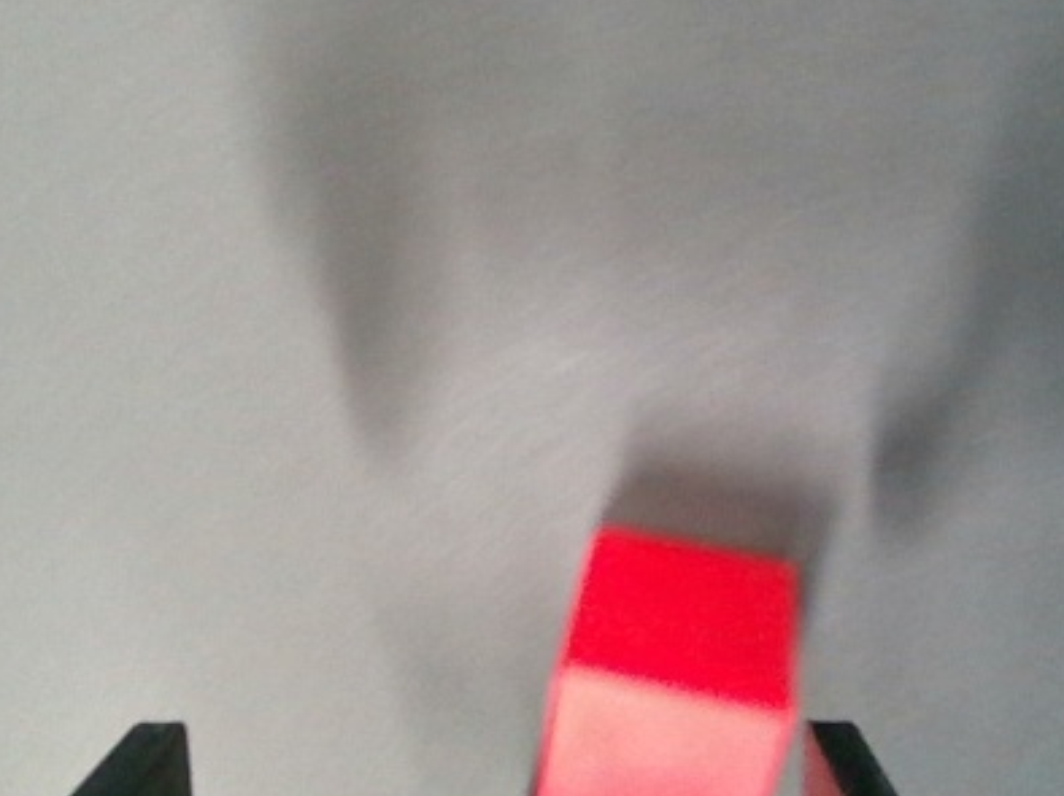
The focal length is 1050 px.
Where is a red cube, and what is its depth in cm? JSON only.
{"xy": [673, 692], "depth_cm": 14.7}
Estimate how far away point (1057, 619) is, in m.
0.174
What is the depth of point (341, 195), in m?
0.164
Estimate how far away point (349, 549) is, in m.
0.197
